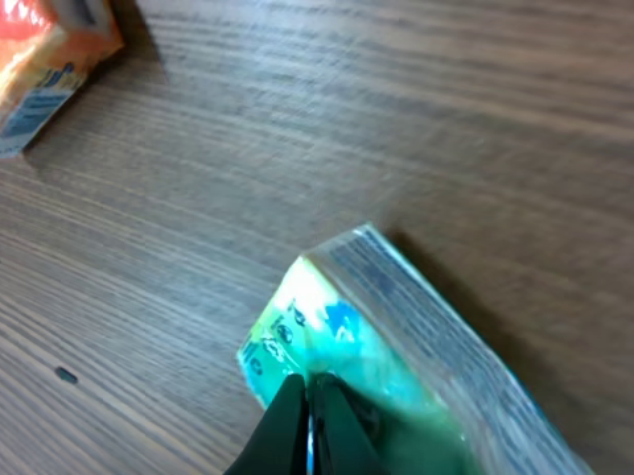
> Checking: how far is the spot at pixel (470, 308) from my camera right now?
about 105 mm
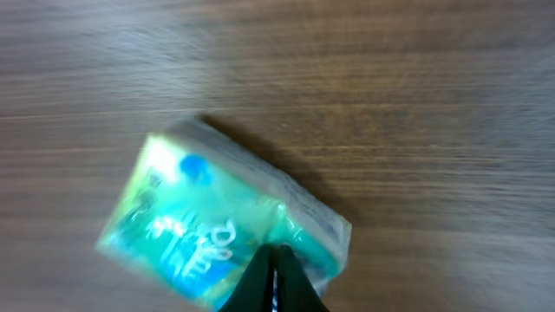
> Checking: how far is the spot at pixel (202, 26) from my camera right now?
about 96 mm
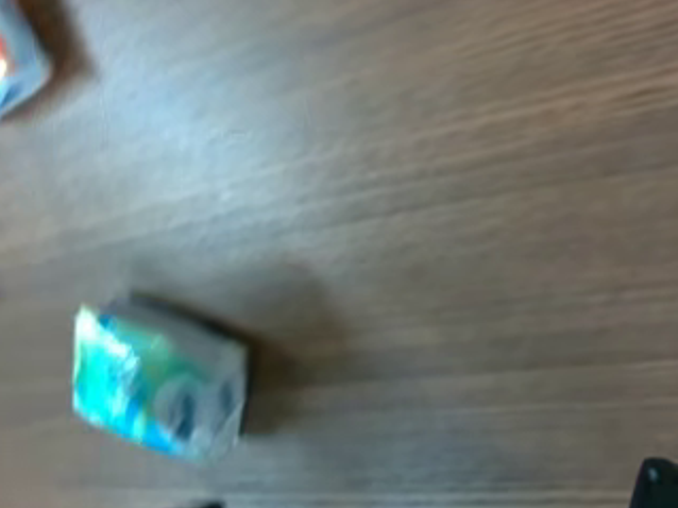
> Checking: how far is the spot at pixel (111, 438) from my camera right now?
about 335 mm
